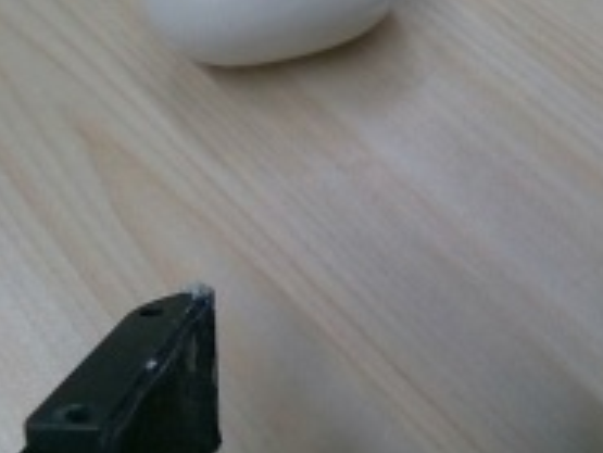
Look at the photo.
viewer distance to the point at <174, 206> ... 0.144 meters
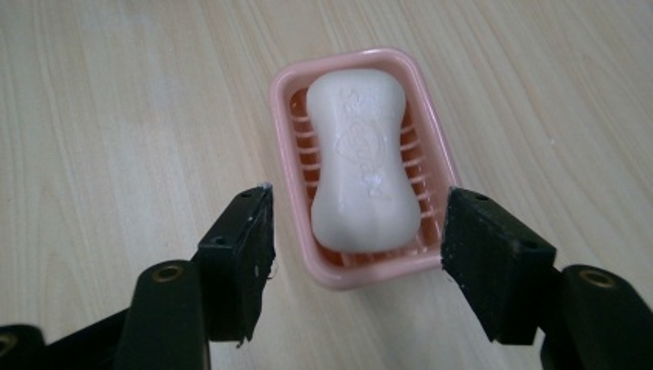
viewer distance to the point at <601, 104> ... 0.210 meters
